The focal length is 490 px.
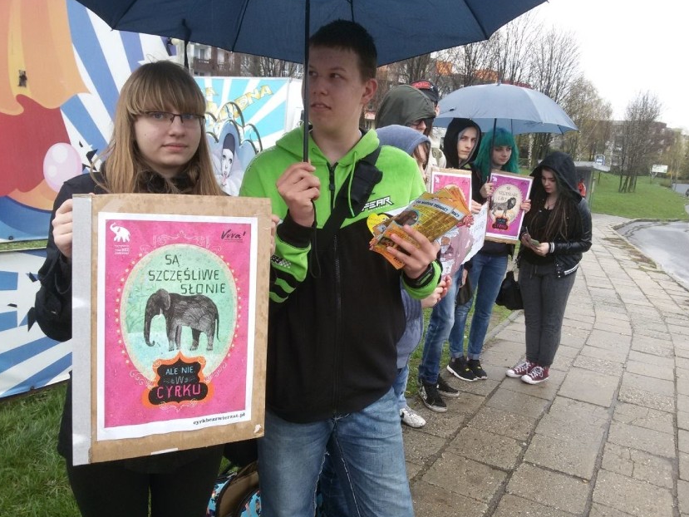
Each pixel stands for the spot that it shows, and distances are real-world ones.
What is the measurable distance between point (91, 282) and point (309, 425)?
2.70ft

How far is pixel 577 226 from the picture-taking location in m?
4.12

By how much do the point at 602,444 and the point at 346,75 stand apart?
10.9 feet

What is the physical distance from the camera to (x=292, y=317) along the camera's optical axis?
1.56 m

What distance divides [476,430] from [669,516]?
3.98ft

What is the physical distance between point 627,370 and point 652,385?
0.34 meters

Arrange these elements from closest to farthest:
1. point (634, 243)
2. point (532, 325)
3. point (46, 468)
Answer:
1. point (46, 468)
2. point (532, 325)
3. point (634, 243)

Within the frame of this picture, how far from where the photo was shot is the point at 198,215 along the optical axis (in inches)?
47.6

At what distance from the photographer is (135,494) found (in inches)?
60.9

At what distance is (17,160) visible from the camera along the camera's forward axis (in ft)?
10.3

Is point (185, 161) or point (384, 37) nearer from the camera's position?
point (185, 161)

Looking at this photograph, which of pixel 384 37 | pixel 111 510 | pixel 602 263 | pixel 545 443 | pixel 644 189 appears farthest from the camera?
pixel 644 189

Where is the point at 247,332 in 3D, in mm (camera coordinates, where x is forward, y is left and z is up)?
(1306, 257, -195)

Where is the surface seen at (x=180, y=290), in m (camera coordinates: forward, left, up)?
(1.23, 0.41, -0.08)

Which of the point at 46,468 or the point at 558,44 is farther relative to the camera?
the point at 558,44

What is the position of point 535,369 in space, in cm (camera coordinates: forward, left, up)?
(453, -176, -102)

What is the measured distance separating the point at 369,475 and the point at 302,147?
1106mm

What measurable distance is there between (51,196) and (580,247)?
4.06m

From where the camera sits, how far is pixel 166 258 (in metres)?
1.20

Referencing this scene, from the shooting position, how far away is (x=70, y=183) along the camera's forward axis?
4.68ft

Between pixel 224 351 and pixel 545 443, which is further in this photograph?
pixel 545 443

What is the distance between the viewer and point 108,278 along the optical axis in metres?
1.15

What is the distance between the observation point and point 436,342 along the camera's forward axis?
372cm
